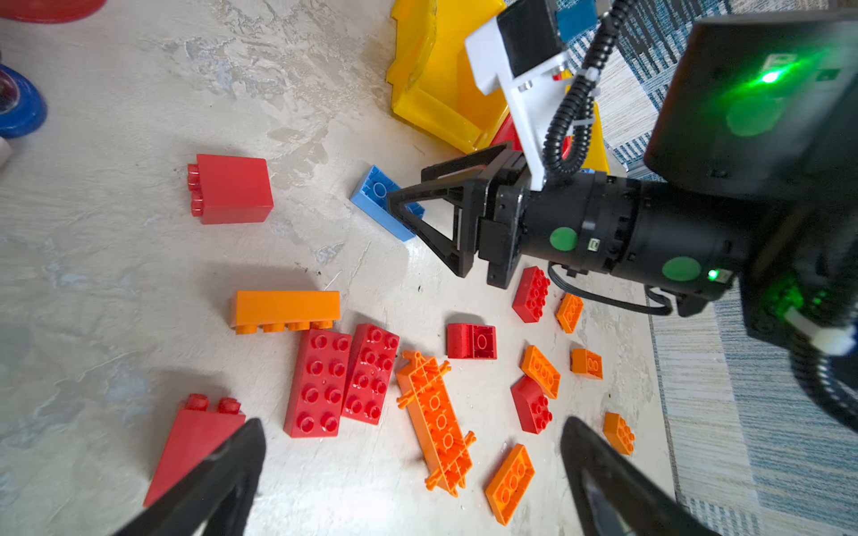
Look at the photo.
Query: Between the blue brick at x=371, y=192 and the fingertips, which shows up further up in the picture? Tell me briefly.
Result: In the picture, the blue brick at x=371, y=192 appears further up.
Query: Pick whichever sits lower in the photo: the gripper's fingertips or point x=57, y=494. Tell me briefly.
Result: Point x=57, y=494 is lower in the photo.
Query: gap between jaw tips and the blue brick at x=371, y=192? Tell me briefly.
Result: The blue brick at x=371, y=192 lies roughly 8.1 inches from the fingertips.
